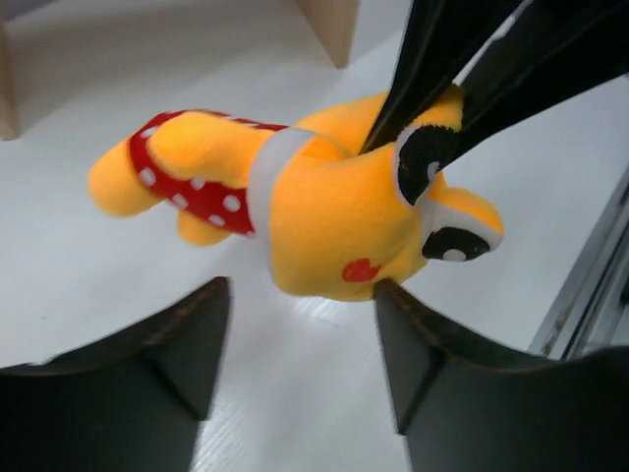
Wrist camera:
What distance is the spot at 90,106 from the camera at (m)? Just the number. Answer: 0.43
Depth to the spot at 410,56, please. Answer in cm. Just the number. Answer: 11
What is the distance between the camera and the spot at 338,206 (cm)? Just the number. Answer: 12
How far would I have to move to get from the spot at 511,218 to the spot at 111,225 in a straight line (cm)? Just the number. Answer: 41
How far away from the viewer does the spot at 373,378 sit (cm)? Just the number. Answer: 33
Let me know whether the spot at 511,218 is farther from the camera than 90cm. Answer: No
